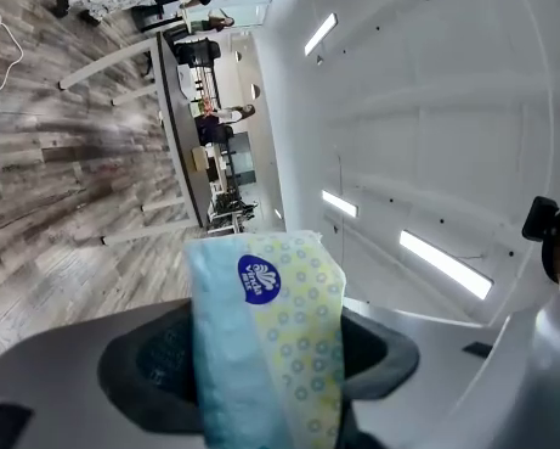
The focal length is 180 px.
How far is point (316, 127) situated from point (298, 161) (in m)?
1.007

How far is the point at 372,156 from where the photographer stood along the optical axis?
10.648ft

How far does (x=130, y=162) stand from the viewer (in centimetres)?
138.2

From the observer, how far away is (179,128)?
86.5 cm

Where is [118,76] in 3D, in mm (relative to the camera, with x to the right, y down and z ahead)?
(-1622, -1500, 1099)

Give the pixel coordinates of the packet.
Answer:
(269, 372)

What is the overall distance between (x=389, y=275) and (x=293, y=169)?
10.996ft

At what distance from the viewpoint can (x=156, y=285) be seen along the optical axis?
4.944ft

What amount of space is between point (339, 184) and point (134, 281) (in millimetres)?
4436

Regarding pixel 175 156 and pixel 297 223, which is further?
pixel 297 223

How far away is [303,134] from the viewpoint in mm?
4373

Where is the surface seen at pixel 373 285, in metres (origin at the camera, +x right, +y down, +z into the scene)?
(2.123, 1.389, 3.914)

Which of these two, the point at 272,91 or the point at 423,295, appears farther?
the point at 272,91

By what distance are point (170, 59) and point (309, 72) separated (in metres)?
4.233

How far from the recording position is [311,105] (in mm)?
4076

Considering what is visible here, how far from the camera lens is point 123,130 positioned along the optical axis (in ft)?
4.151

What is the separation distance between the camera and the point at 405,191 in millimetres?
2745
